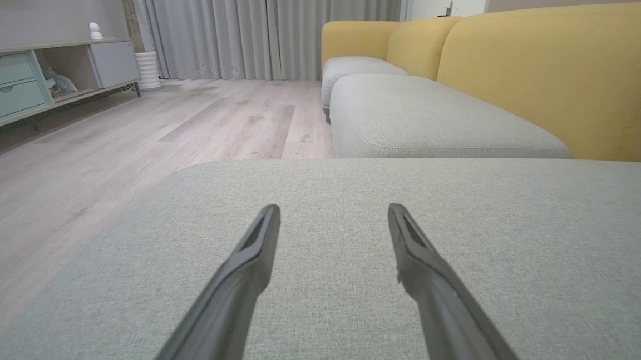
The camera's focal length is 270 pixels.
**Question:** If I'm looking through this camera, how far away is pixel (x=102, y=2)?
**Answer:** ~2.50 metres.

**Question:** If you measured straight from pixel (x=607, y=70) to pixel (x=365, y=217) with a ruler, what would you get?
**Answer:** ~0.78 metres.

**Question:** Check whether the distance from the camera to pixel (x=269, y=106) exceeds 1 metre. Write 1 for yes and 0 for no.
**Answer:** 1

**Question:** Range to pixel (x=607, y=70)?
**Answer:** ~0.60 metres.

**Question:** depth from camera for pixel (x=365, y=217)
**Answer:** ~0.30 metres.

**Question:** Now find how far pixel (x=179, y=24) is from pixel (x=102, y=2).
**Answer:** ~0.90 metres.

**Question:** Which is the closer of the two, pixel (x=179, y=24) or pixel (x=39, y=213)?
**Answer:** Pixel (x=39, y=213).

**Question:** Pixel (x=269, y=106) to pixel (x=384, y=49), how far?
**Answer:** ~1.30 metres.

